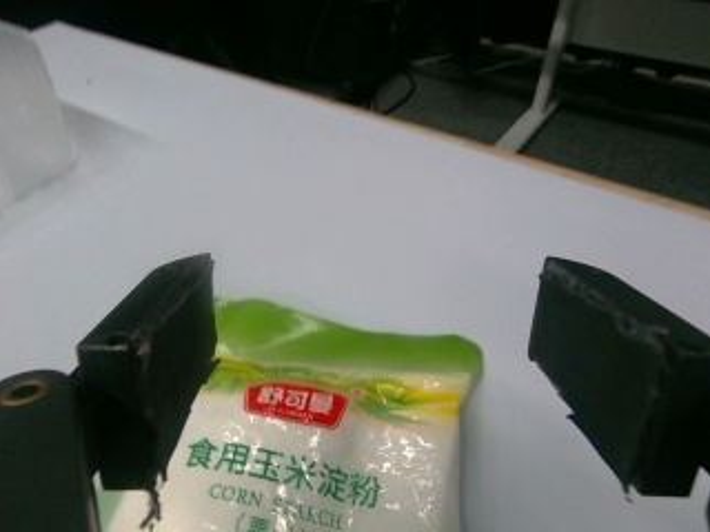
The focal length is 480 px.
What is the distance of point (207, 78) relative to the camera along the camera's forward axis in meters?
0.462

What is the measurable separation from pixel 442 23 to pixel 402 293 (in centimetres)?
191.8

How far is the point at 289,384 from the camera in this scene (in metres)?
0.197

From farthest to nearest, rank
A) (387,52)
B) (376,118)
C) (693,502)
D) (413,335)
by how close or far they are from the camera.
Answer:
(387,52)
(376,118)
(413,335)
(693,502)

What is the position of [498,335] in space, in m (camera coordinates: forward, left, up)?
(0.248, -0.072, -0.035)

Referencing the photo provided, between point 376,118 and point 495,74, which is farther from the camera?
point 495,74

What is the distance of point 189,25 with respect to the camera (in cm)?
150.1

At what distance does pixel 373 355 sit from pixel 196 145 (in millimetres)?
244

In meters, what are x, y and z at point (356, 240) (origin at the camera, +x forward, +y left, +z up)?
(0.298, 0.000, 0.016)

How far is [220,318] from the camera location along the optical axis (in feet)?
0.759

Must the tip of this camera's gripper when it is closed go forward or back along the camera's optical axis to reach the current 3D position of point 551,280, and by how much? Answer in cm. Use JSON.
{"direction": "back", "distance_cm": 1.8}

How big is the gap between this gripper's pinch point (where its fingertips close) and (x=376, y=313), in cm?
14.7

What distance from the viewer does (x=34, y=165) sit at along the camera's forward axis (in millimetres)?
328

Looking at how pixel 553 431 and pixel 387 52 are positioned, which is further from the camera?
pixel 387 52

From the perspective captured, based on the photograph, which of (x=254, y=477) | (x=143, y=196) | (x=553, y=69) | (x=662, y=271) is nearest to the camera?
(x=254, y=477)

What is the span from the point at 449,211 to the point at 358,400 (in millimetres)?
163

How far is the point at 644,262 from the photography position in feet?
0.926

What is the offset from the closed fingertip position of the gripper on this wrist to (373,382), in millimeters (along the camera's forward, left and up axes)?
(90, -6, -42)

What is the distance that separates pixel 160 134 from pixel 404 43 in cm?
167.6

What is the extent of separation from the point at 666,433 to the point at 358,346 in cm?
17.0

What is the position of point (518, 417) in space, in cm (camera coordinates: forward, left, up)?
(21.7, -7.2, -6.7)

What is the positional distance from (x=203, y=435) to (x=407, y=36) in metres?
1.926

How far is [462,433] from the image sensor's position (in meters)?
0.212

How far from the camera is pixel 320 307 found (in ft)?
0.860

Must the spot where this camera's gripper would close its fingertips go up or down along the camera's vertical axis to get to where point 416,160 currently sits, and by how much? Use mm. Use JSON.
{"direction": "up", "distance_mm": 84}

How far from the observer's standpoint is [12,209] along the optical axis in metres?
0.324

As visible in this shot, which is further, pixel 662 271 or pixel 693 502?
pixel 662 271
